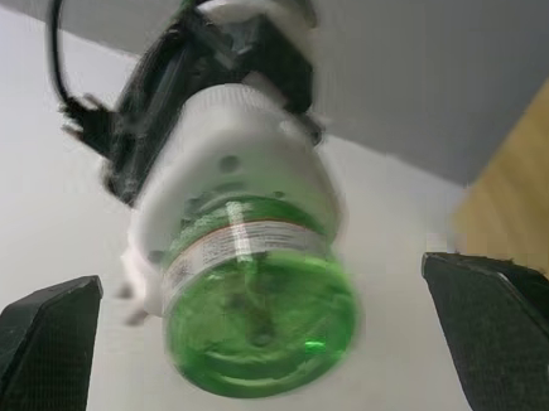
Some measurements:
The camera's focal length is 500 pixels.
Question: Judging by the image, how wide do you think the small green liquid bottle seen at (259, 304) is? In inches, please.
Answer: about 1.7 inches

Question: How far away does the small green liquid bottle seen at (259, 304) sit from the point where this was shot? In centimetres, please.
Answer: about 11.6 centimetres

